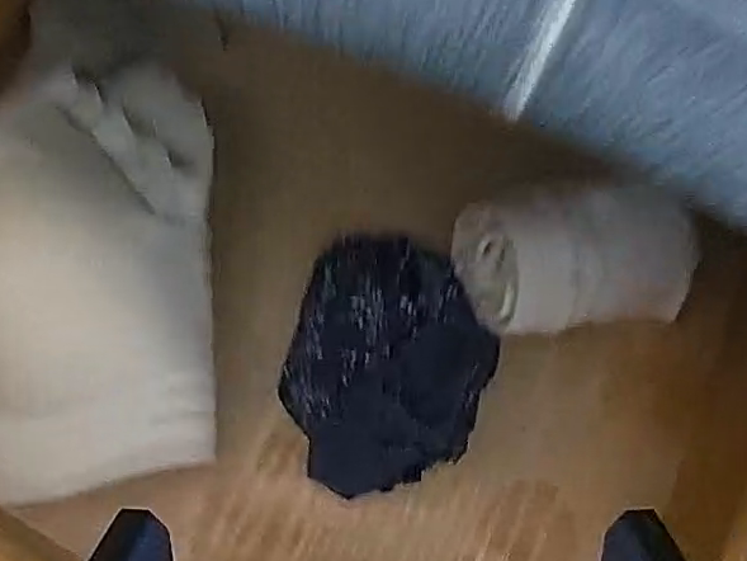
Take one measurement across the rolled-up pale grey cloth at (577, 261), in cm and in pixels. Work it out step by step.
True span ≈ 5.3 cm
Opposite edges: (569, 184), (584, 326)
Apparent span = √((584 - 569)² + (326 - 184)²) = 143 px
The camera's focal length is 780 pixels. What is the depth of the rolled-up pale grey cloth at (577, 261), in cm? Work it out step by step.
Depth = focal length · true span / apparent span = 780 · 5.3 / 143 = 28.9 cm
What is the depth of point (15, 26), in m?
0.32
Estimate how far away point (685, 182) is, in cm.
9.0
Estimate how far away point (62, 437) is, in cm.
24.7
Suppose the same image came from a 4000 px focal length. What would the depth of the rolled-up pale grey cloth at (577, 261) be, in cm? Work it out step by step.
Depth = focal length · true span / apparent span = 4000 · 5.3 / 143 = 148.3 cm
